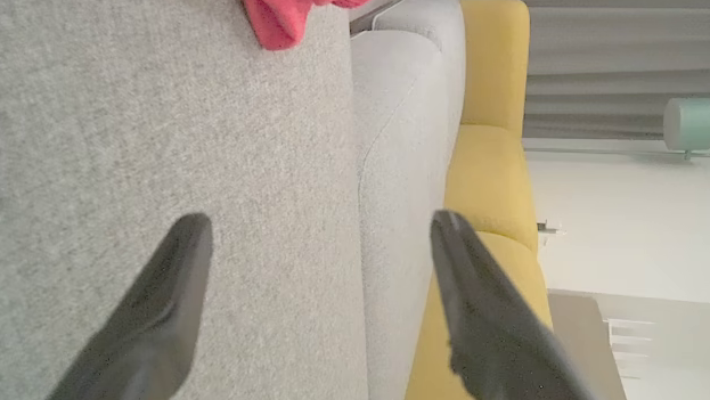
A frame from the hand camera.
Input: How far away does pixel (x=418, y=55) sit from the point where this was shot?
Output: Approximately 133.4 centimetres.
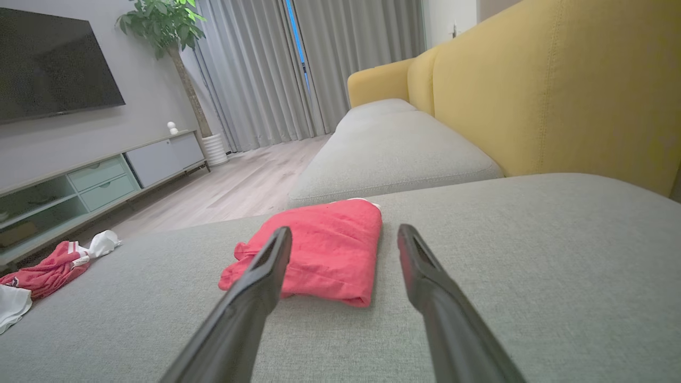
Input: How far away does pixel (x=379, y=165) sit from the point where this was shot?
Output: Approximately 69.1 centimetres.
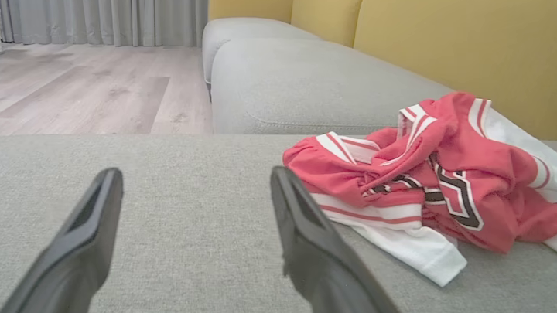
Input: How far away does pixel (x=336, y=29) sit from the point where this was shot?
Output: Approximately 191.9 centimetres.
